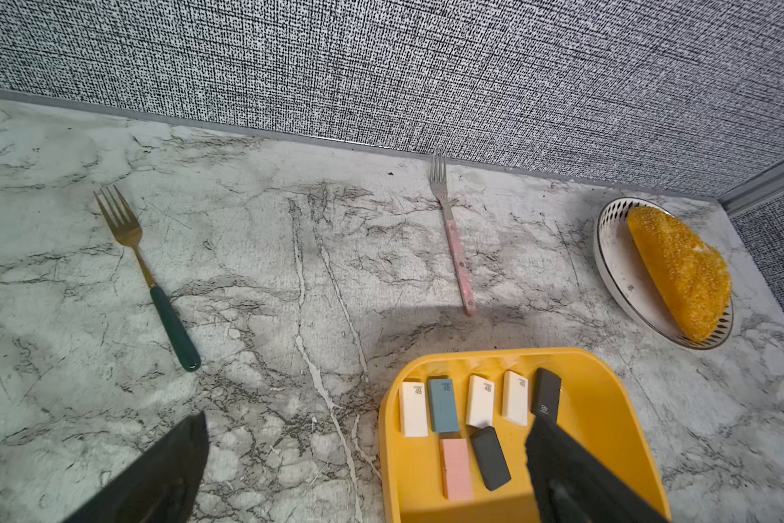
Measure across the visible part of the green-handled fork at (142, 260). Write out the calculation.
Actual span ~ 20.5 cm
Opposite edges: (104, 186), (198, 367)
Apparent span = sqrt((198 - 104)**2 + (367 - 186)**2) = 204 px
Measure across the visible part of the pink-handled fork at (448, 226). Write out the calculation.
Actual span ~ 21.1 cm
Opposite edges: (434, 155), (467, 314)
Apparent span = sqrt((467 - 434)**2 + (314 - 155)**2) = 162 px
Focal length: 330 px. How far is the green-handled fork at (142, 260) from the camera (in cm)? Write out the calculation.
Depth = focal length * actual span / apparent span = 330 * 20.5 / 204 = 33.2 cm
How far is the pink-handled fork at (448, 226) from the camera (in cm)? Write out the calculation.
Depth = focal length * actual span / apparent span = 330 * 21.1 / 162 = 43.0 cm
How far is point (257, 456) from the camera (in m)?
0.274
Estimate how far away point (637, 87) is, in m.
0.426
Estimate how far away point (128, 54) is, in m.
0.361
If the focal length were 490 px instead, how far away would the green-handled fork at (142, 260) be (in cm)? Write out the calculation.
Depth = focal length * actual span / apparent span = 490 * 20.5 / 204 = 49.2 cm
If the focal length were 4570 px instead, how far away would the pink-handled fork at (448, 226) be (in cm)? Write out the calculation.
Depth = focal length * actual span / apparent span = 4570 * 21.1 / 162 = 595.2 cm
